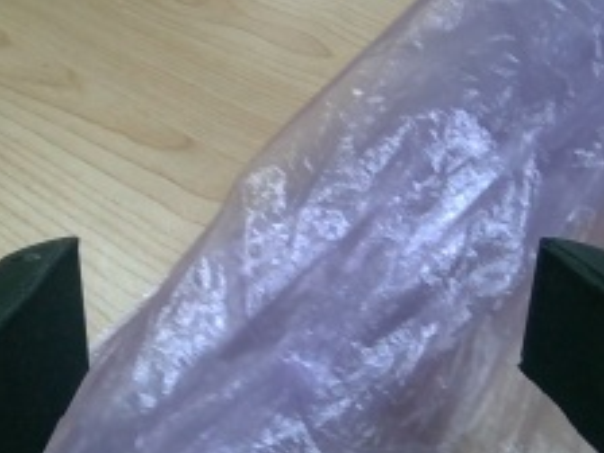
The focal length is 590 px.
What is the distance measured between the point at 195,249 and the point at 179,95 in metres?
0.06

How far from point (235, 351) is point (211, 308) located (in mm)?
13

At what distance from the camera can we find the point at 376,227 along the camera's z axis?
0.15 metres

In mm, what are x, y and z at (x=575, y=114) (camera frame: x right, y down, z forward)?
(73, -30, 164)

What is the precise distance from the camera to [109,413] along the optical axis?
0.13m

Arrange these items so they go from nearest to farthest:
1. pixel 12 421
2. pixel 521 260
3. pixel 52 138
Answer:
pixel 12 421, pixel 521 260, pixel 52 138

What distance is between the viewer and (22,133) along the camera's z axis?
0.17 meters

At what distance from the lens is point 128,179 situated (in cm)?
16.4

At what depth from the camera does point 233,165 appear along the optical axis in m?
0.17

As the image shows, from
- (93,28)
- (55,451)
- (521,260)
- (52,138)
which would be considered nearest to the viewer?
(55,451)

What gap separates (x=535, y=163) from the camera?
15.6cm

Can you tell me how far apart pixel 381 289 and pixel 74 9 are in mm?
153

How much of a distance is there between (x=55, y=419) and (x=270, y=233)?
80 mm

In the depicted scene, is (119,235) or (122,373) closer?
(122,373)

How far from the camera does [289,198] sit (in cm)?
16.0

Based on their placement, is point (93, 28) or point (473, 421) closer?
point (473, 421)

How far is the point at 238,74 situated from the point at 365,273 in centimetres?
8.3

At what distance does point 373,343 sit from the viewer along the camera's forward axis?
0.447 ft

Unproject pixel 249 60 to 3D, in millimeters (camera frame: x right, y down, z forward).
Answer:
(-18, -55, 194)

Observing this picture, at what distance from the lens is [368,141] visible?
0.17 m

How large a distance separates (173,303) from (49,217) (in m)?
0.05

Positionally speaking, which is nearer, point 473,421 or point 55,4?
point 473,421

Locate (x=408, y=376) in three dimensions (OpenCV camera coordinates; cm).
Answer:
(2.4, 3.4, 13.3)
